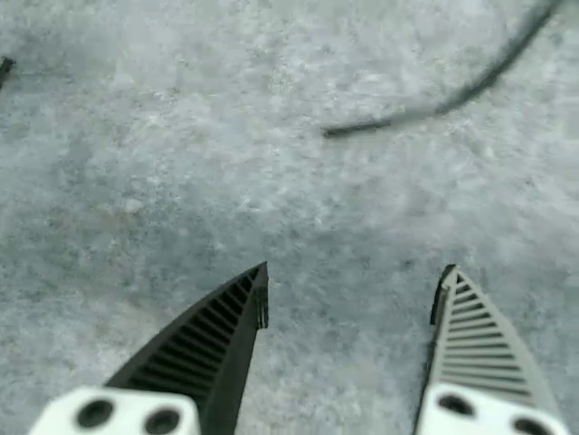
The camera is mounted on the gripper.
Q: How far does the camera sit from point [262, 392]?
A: Depth: 15.4cm.
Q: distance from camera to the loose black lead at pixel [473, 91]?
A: 15.8cm, roughly.
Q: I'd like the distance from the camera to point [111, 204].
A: That's 16.4cm.
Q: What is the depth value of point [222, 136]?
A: Somewhere near 16.3cm.
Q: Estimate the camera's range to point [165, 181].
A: 16.3cm from the camera.
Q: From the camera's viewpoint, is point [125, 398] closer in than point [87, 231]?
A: Yep
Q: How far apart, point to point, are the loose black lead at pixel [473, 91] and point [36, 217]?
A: ~18.0cm
